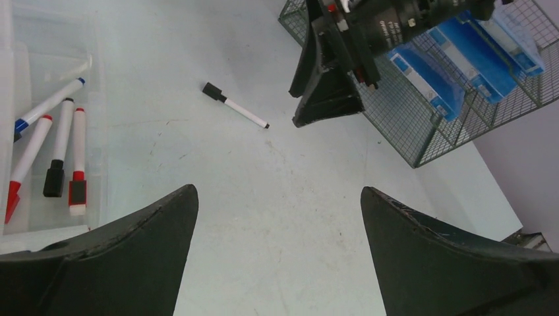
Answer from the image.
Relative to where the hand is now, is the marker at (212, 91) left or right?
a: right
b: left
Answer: b: left
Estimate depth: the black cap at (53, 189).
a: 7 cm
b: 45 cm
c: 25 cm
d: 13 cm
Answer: c: 25 cm
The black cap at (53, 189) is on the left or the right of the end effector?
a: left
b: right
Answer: a: left
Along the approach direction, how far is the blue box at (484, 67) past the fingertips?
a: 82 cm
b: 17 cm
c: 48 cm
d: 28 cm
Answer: d: 28 cm
